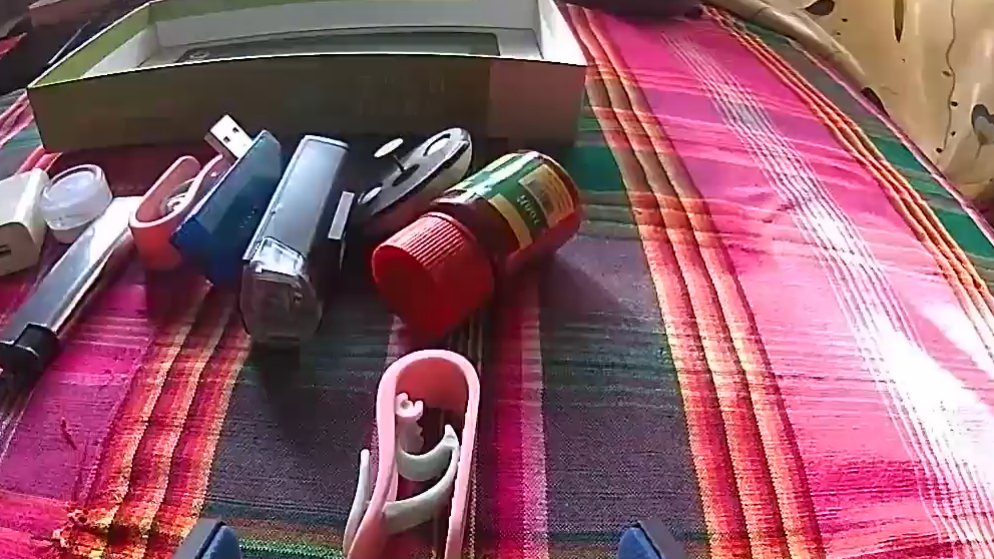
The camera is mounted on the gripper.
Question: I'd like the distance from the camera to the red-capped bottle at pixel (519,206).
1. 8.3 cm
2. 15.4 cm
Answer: 2.

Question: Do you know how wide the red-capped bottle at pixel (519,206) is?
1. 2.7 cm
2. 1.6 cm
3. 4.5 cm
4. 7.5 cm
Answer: 1.

